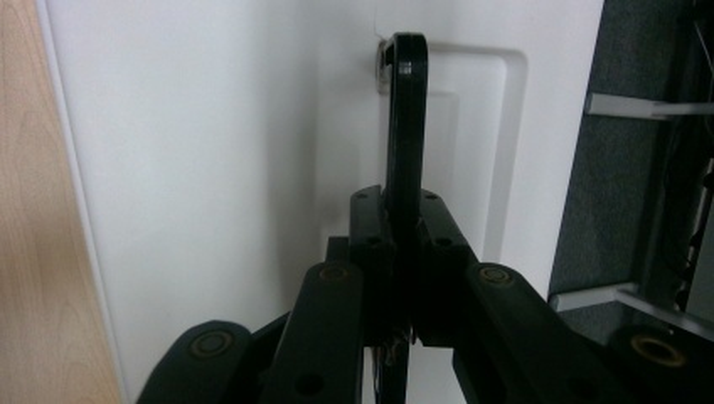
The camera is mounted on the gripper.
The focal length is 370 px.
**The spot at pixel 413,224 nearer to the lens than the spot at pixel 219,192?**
yes

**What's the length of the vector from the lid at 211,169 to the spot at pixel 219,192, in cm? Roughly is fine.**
1cm

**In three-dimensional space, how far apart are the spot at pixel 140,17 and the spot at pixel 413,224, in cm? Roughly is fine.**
13cm

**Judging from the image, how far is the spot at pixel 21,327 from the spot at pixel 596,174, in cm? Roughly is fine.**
157cm

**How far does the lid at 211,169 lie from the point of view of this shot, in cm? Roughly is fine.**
17cm

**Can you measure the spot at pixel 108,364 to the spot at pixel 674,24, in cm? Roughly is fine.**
187cm

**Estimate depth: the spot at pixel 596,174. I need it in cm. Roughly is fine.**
134cm

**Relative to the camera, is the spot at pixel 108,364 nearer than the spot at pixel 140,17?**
no

